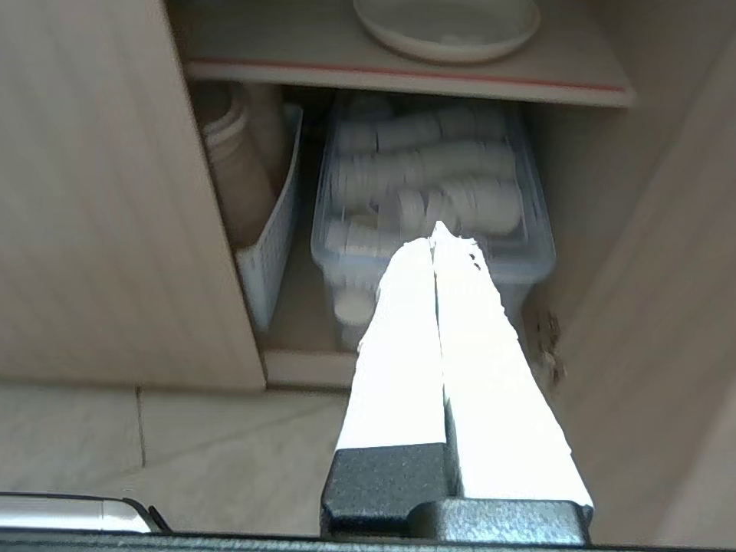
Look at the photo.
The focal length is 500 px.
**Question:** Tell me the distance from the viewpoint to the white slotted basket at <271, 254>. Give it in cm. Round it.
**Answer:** About 71 cm.

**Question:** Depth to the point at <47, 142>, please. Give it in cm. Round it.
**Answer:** About 43 cm.

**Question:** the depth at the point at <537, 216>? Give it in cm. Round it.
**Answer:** About 64 cm.

